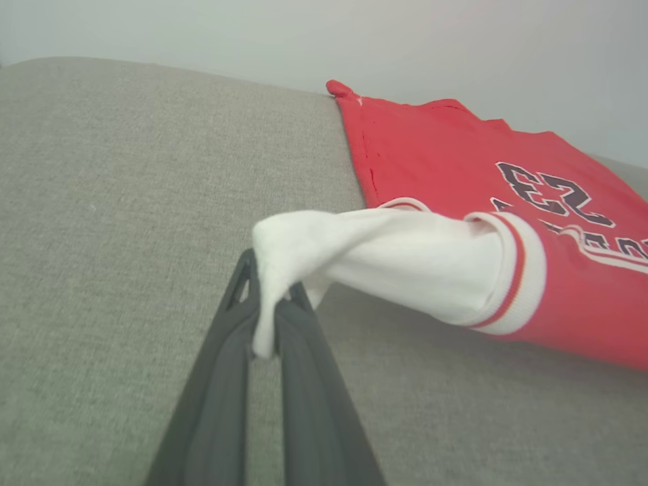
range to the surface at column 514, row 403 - 183 millimetres
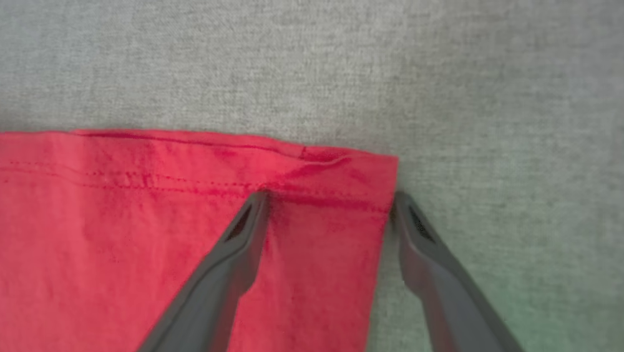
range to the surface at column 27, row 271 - 133 millimetres
